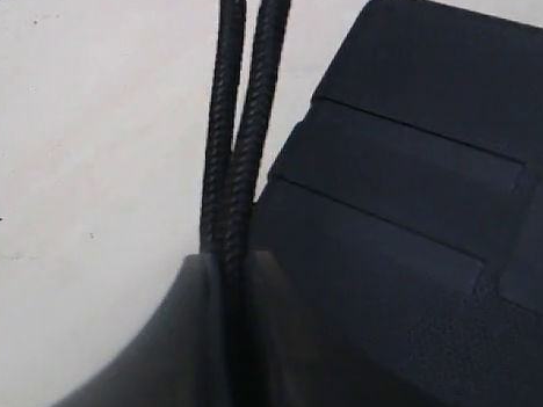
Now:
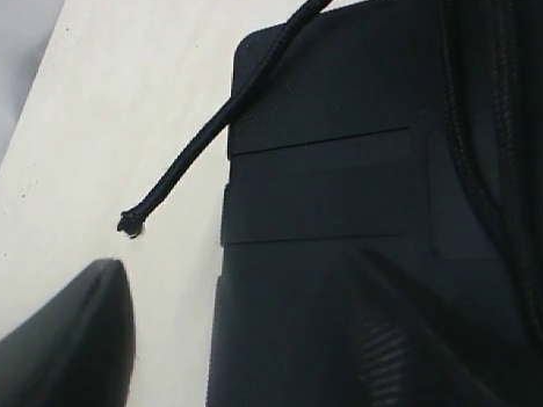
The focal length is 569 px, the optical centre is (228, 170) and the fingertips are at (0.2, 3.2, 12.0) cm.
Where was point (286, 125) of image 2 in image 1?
[392, 98]
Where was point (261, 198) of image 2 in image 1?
[334, 153]
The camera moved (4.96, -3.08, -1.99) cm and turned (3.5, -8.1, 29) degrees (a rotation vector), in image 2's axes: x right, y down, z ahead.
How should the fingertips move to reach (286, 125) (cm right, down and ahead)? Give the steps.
In image 1: (392, 98)
Lens distortion: small
Without the rotation = (392, 98) rotated by (-3.5, 8.1, -29) degrees = (428, 36)
Disparity in x = 428 − 286 = 142 px
Pixels from centre = 428 − 228 = 200 px
Depth = (focal length × move right − pixels from centre × move ahead) ÷ disparity = (569 × 4.96 − 200 × (-1.99)) ÷ 142 = (2822.24 − (-398)) ÷ 142 = 3220.24 ÷ 142 = 22.7 cm
Right of the camera = (x − centre x) × depth ÷ focal length = (286 − 228) × 22.7 ÷ 569 = 2.3 cm
Down from the camera = (y − centre y) × depth ÷ focal length = (125 − 170) × 22.7 ÷ 569 = -1.8 cm
From the fingertips = (right, down, depth) − fingertips = (2.3, -1.8, 22.7) − (0.2, 3.2, 12.0) = (2.1, -5.0, 10.7) cm
Between the fingers? no
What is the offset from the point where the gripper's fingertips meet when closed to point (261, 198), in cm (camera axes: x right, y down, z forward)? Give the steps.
In image 1: (334, 153)
Lens distortion: small
Without the rotation = (334, 153) rotated by (-3.5, 8.1, -29) degrees = (402, 115)
Disparity in x = 402 − 261 = 141 px
Pixels from centre = 402 − 228 = 174 px
Depth = (focal length × move right − pixels from centre × move ahead) ÷ disparity = (569 × 4.96 − 174 × (-1.99)) ÷ 141 = (2822.24 − (-346.26)) ÷ 141 = 3168.5 ÷ 141 = 22.5 cm
Right of the camera = (x − centre x) × depth ÷ focal length = (261 − 228) × 22.5 ÷ 569 = 1.3 cm
Down from the camera = (y − centre y) × depth ÷ focal length = (198 − 170) × 22.5 ÷ 569 = 1.1 cm
From the fingertips = (right, down, depth) − fingertips = (1.3, 1.1, 22.5) − (0.2, 3.2, 12.0) = (1.1, -2.1, 10.5) cm
Between the fingers? no
